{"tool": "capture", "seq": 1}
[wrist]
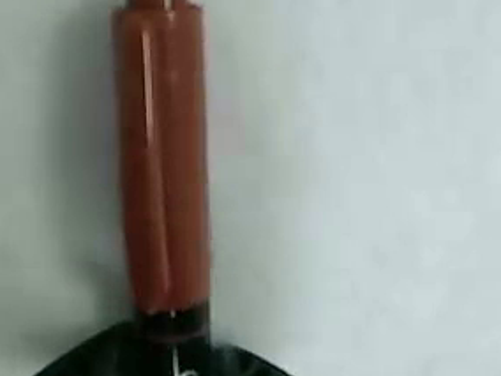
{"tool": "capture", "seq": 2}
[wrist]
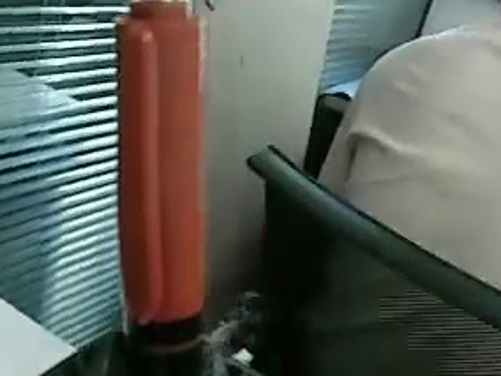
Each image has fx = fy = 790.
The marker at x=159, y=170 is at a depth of eleven centimetres.
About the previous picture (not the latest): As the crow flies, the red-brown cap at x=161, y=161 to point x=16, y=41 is three centimetres.
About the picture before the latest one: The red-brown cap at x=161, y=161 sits twelve centimetres from the camera.
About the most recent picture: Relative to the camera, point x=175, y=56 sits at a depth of eleven centimetres.
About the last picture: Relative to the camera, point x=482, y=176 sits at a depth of seventy-seven centimetres.
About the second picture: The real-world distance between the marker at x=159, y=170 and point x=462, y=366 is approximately sixty-two centimetres.
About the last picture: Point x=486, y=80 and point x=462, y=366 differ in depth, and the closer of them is point x=462, y=366.
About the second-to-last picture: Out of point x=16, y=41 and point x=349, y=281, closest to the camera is point x=16, y=41.
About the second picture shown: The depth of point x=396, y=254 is sixty centimetres.
